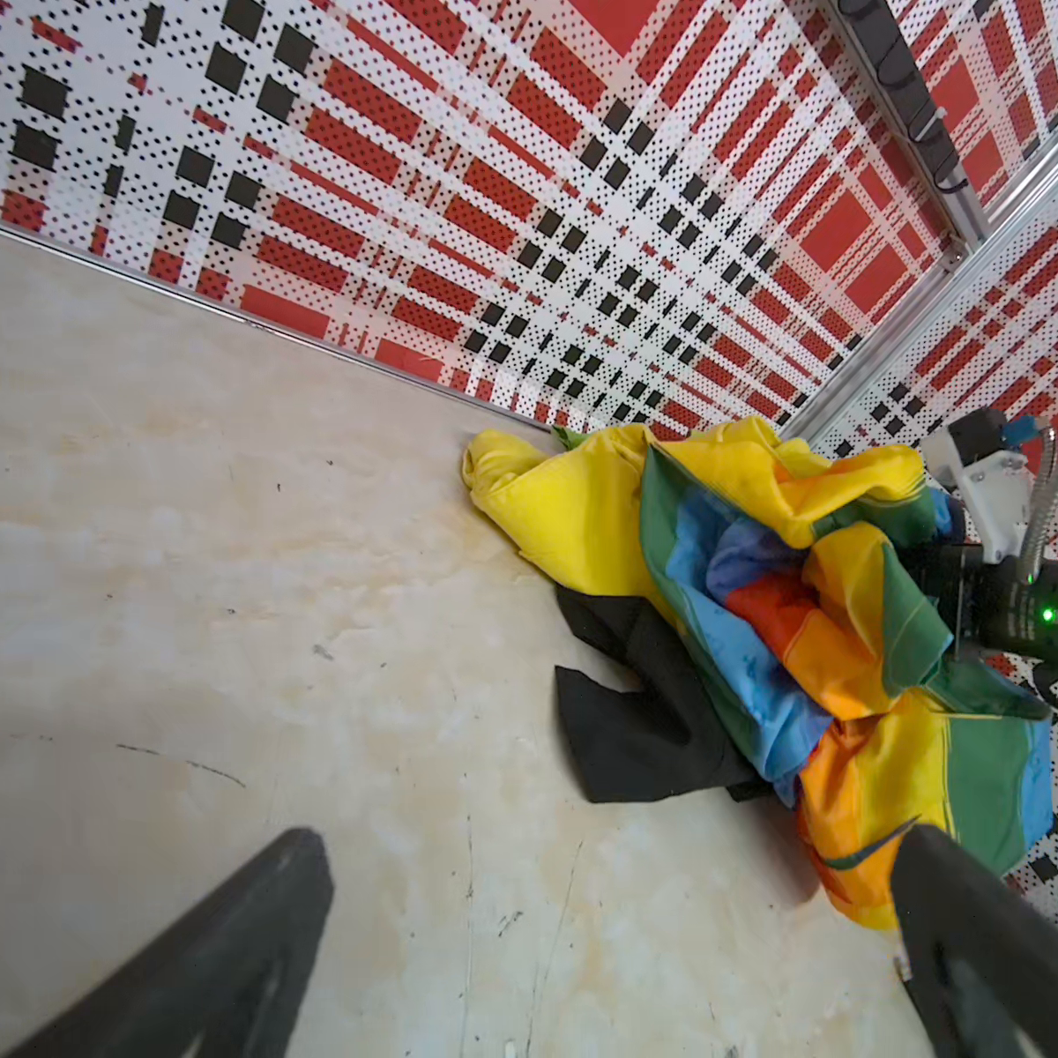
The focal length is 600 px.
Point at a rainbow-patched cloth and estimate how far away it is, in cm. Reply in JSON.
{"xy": [753, 534], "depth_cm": 40.6}
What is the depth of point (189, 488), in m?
0.318
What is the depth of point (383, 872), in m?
0.251
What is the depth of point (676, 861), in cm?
35.7
